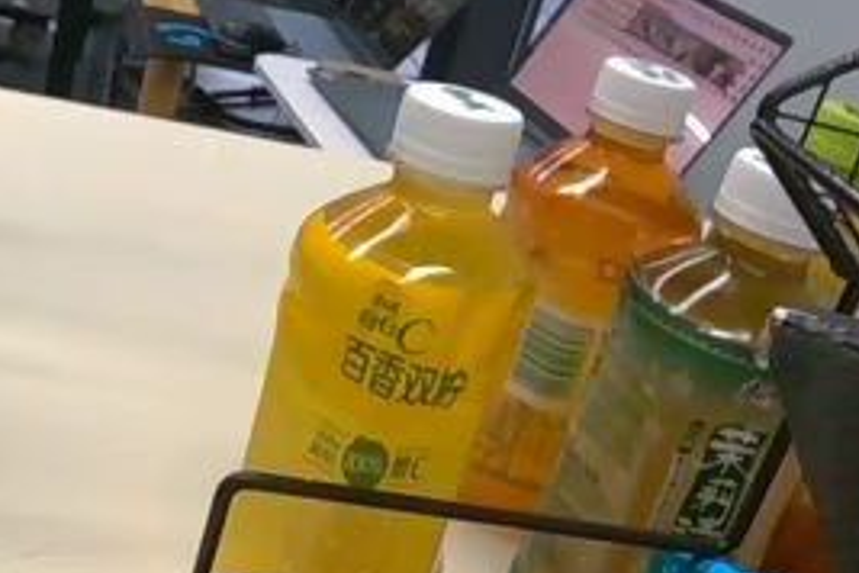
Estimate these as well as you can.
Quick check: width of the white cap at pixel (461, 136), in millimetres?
30 millimetres.
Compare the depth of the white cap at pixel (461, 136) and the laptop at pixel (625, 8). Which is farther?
The laptop.
